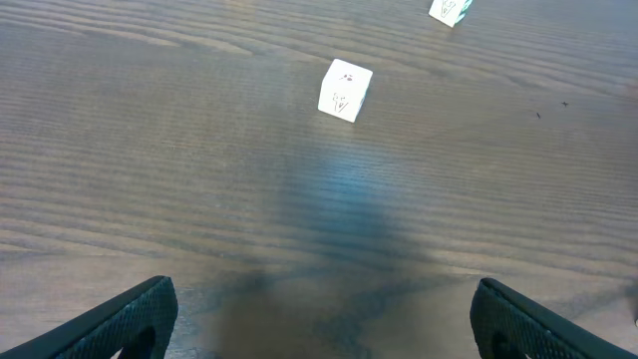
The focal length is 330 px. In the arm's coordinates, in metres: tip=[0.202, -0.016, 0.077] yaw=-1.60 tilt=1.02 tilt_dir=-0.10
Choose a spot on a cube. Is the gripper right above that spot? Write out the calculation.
Cube: pixel (346, 80)
Going straight down, the gripper lands at: (297, 333)
Offset right in the image ≈ 0.024 m
Offset up in the image ≈ 0.161 m
Image right, in the arm's axes = (cos(yaw), sin(yaw)) = (cos(-1.60), sin(-1.60)) = (-0.029, -1.000)
Image up, in the arm's axes = (-sin(yaw), cos(yaw)) = (1.000, -0.029)
Move = offset right × image right + offset up × image up = 0.024 × (-0.029, -1.000) + 0.161 × (1.000, -0.029) = (0.160, -0.029) m
Goal = tip + move = (0.202, -0.016) + (0.160, -0.029) = (0.362, -0.045) m
Length of the move = √(0.160² + (-0.029)²) = 0.163 m
Lined up (within 0.02 m)? 0.163 ≥ 0.02, so no
